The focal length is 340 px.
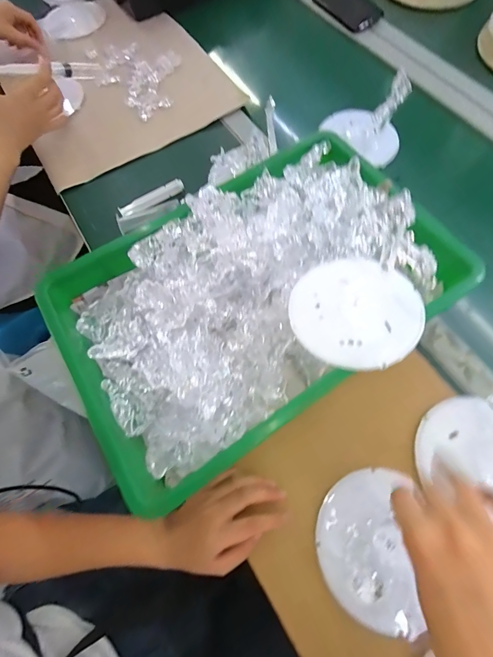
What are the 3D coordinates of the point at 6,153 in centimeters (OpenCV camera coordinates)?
(-34.9, -25.6, 48.2)

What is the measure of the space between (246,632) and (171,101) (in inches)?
31.84

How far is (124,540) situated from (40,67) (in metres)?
0.660

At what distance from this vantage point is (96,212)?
595 millimetres

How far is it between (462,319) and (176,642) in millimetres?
700

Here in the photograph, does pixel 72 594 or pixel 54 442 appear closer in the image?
pixel 72 594

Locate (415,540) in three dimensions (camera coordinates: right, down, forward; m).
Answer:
(0.103, 0.127, 0.219)

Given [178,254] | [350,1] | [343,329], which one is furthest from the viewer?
[350,1]

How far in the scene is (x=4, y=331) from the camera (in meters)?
0.759

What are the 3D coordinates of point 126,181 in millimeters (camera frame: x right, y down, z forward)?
(-206, -255, 576)

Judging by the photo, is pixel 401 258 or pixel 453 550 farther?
pixel 401 258

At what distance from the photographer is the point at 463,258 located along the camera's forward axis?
1.190ft

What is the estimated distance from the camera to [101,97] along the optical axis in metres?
0.615

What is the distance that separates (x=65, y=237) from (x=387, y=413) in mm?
630

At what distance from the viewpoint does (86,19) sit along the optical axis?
0.739m

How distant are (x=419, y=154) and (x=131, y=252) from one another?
0.746 metres

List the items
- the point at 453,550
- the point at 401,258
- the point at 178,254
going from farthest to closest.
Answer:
the point at 178,254 → the point at 401,258 → the point at 453,550

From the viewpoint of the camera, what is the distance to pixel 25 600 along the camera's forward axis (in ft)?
1.354

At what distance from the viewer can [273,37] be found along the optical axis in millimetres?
822

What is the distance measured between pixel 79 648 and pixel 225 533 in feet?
0.643

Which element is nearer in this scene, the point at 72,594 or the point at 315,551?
the point at 315,551

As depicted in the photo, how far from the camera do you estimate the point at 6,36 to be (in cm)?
61.3

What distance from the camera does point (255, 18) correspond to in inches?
30.52
